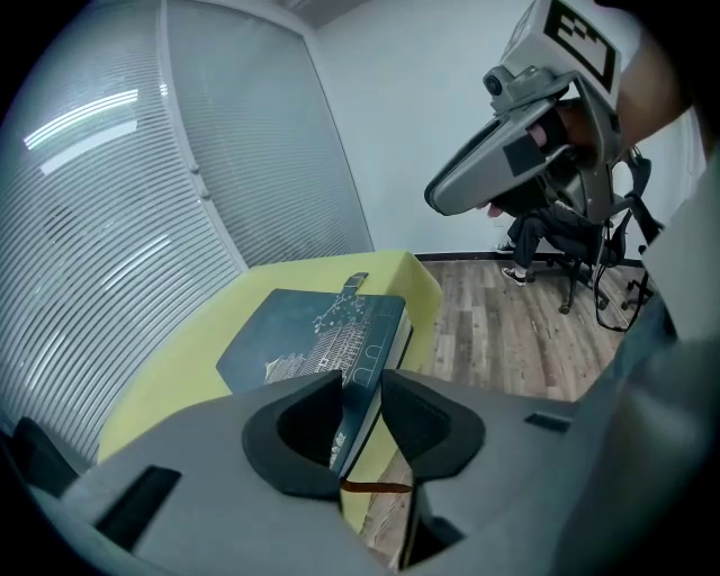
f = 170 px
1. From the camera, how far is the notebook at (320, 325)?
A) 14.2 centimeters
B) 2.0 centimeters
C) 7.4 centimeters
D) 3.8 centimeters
A) 14.2 centimeters
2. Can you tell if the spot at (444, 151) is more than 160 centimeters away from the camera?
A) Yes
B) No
B) No
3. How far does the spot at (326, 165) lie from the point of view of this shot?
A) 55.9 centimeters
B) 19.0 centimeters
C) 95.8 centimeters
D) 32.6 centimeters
C) 95.8 centimeters
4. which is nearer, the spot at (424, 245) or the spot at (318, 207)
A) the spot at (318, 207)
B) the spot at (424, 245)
A) the spot at (318, 207)
